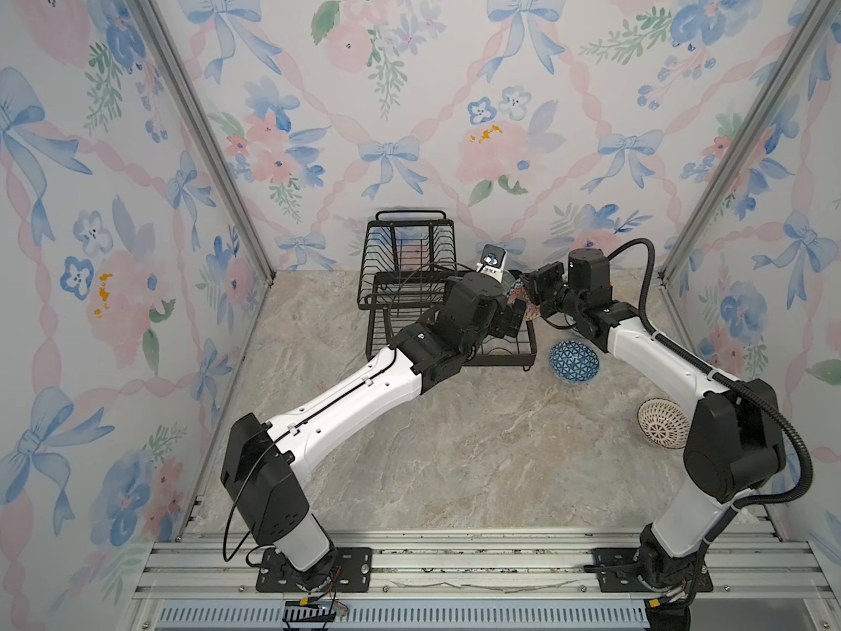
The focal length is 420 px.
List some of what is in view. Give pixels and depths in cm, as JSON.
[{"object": "aluminium rail frame", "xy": [423, 580], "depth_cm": 75.3}]
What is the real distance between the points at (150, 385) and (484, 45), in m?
0.892
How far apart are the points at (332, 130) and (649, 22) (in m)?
0.665
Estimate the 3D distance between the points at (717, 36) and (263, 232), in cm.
111.5
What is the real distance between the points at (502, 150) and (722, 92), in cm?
45.9
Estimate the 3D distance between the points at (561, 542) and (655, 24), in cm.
99.9
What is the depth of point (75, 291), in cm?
59.4
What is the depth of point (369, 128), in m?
0.935
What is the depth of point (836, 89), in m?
0.740
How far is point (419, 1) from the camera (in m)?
0.759
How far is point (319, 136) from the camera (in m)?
0.946
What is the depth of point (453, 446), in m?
0.904
